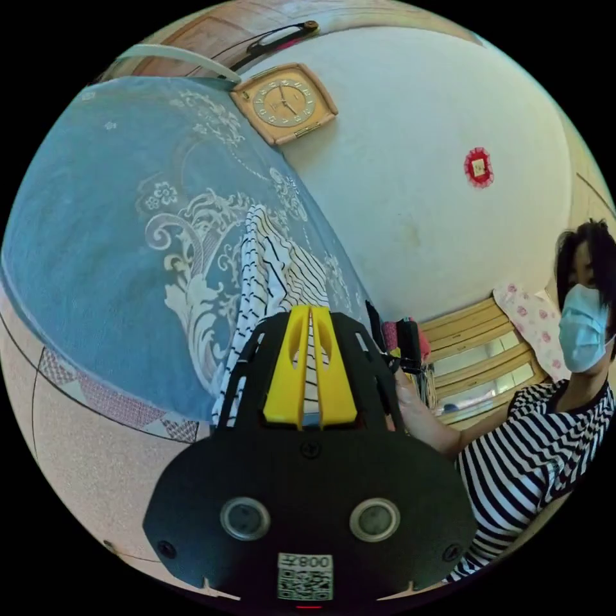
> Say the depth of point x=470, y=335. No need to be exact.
Somewhere near 54 in.
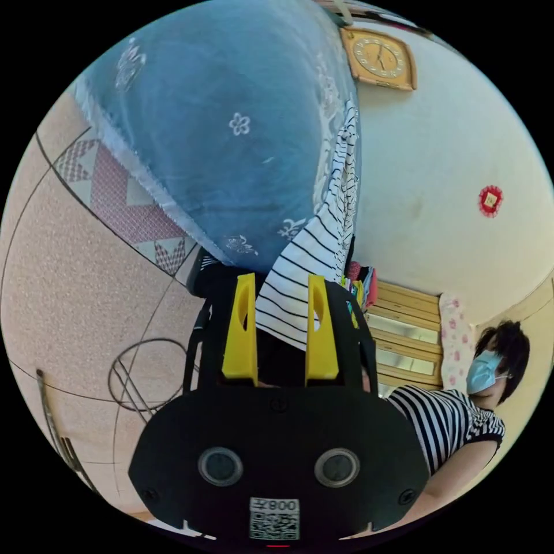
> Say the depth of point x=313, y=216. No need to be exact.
Somewhere near 8 in.
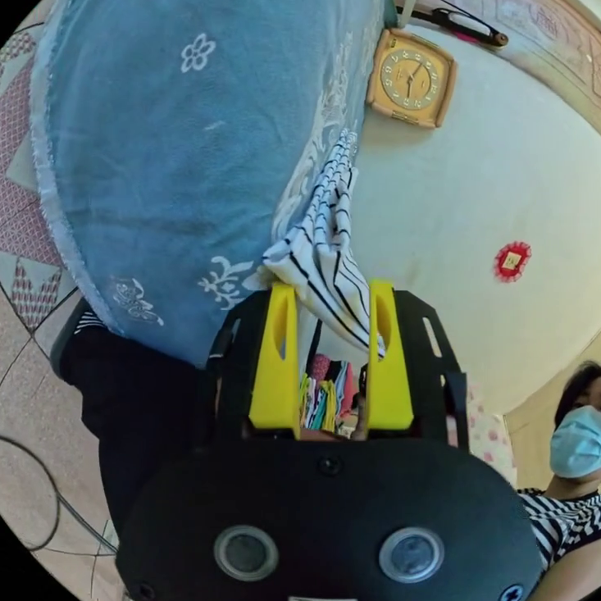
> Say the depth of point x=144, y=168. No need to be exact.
Somewhere near 5 in.
